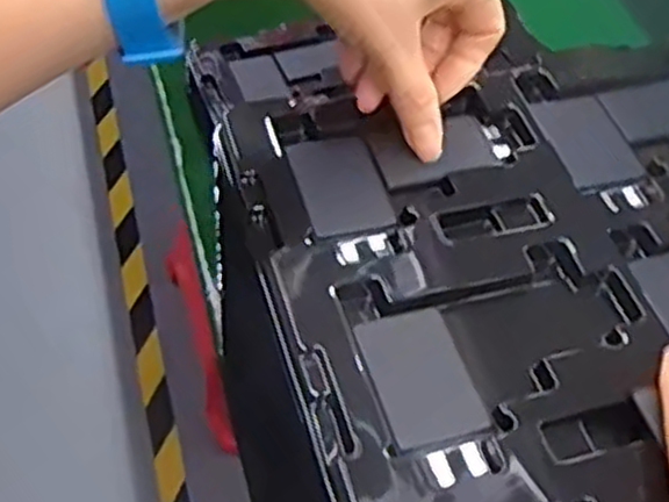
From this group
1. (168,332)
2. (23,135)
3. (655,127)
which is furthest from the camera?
(168,332)

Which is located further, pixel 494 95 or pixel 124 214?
pixel 124 214

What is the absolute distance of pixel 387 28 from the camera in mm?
345

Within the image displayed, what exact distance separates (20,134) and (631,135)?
36.41 inches

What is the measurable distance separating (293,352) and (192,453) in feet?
3.470

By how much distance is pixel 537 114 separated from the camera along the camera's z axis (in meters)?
0.412

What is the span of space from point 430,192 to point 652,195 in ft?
0.324

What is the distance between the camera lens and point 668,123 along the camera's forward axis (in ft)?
1.355

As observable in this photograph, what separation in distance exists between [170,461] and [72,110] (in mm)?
646

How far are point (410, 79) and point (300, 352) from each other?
0.417 ft

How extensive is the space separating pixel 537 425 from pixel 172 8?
0.204 meters

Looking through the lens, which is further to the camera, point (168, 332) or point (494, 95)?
point (168, 332)

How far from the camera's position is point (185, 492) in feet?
4.250

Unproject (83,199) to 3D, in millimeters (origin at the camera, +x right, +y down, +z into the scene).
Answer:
(-399, -82, 1361)

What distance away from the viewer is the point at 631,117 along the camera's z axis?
413mm

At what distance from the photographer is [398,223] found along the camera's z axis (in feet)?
1.189

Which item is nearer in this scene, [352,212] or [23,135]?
[352,212]

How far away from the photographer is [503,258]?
352 millimetres

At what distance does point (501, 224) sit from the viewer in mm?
364

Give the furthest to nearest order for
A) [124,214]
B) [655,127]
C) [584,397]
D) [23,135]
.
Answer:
[124,214] > [23,135] > [655,127] > [584,397]

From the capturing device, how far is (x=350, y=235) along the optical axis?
36.0cm

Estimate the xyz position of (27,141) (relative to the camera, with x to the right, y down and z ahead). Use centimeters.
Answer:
(-41.9, -15.0, 116.5)

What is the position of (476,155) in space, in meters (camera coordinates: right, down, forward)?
(0.064, -0.043, 0.390)
